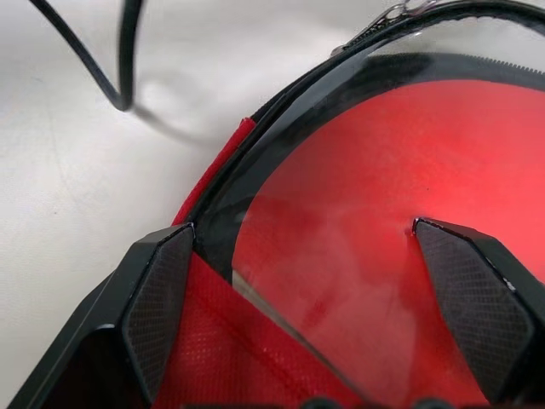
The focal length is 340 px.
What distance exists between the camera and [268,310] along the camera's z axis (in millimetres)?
92

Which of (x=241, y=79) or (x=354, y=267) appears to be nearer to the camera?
(x=354, y=267)

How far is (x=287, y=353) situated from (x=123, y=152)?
0.09 meters

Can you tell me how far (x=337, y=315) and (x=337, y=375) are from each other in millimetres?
15

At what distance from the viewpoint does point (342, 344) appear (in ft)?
0.29

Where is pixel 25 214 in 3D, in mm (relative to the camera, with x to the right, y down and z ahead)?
(-84, 3, 114)

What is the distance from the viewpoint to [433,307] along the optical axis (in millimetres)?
92

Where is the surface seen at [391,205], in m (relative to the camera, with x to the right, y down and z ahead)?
(0.040, 0.000, 0.108)

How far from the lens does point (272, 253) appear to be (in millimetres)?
99

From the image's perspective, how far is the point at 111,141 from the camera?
0.417 ft

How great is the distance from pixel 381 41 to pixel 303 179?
0.201 feet

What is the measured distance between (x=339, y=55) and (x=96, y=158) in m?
0.10

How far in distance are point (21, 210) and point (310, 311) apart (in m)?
0.10

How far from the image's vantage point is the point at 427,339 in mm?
89

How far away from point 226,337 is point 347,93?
3.50 inches

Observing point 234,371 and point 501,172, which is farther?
point 501,172

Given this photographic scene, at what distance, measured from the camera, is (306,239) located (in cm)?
10.1

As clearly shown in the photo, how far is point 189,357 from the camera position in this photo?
3.16 inches

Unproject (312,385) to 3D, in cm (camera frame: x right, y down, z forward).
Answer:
(1.0, 4.2, 7.8)

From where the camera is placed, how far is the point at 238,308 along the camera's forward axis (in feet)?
0.28

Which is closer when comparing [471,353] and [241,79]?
[471,353]
